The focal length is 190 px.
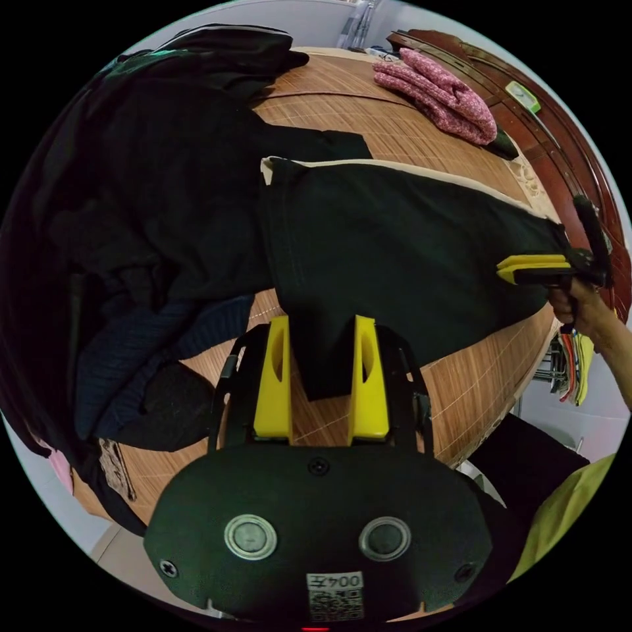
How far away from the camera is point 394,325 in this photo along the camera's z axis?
8.77 inches

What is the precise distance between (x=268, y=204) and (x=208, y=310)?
15.4cm

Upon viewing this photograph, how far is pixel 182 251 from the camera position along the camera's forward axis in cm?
14.9

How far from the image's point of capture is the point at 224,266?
177mm

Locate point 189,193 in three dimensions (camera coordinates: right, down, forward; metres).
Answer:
(-0.139, -0.137, 0.140)

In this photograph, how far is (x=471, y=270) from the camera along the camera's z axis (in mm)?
252

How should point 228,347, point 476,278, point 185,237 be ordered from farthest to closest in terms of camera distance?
point 476,278 → point 228,347 → point 185,237

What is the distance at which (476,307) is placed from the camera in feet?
0.820

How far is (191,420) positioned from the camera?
167 millimetres

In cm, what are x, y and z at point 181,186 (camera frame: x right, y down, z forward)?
(-14.4, -14.1, 13.0)

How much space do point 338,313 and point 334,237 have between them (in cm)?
9.9

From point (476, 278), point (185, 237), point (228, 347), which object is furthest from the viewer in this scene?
point (476, 278)

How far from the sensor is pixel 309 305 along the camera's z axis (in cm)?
21.0

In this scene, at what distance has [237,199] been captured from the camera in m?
0.184

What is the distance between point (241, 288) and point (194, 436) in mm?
193

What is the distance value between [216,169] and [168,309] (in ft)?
0.548

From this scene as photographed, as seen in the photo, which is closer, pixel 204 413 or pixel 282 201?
pixel 204 413

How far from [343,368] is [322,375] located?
0.026 meters

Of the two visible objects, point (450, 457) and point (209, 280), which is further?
point (450, 457)

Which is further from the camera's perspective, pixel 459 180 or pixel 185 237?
pixel 459 180

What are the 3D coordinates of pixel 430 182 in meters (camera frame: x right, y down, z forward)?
(0.193, -0.240, 0.231)

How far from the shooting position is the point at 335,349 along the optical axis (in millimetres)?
213

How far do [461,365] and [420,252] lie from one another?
199 millimetres
